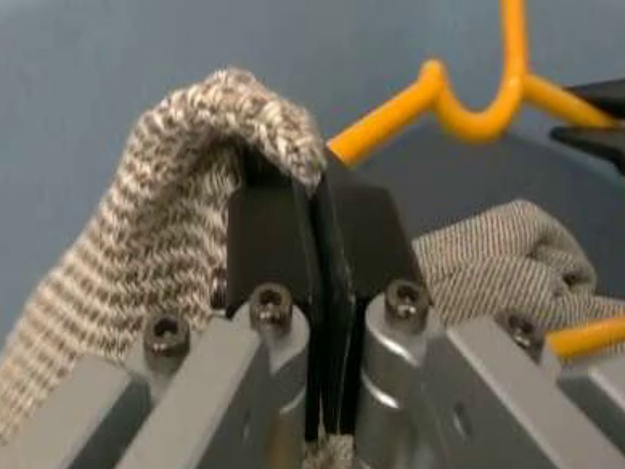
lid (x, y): Lid not visible
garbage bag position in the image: Garbage bag not found
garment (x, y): (142,257)
